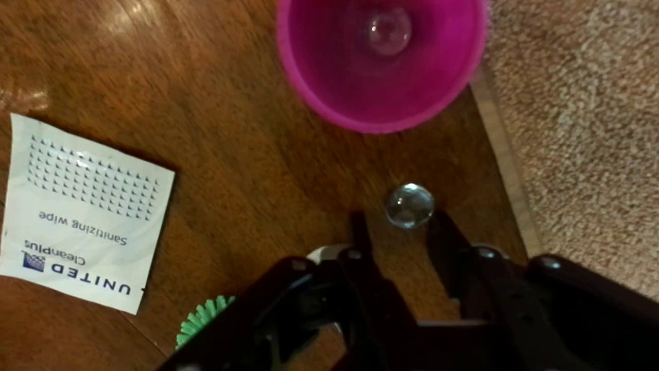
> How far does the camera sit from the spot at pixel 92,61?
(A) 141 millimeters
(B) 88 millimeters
A
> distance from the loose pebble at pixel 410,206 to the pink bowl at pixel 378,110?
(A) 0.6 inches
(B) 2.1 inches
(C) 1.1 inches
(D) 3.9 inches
B
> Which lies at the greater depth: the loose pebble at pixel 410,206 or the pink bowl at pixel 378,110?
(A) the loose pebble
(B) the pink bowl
A
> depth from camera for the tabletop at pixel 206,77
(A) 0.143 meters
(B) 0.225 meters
A
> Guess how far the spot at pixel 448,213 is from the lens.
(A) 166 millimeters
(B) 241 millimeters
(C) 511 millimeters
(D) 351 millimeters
A
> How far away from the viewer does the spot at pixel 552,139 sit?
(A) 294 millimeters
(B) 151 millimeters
B
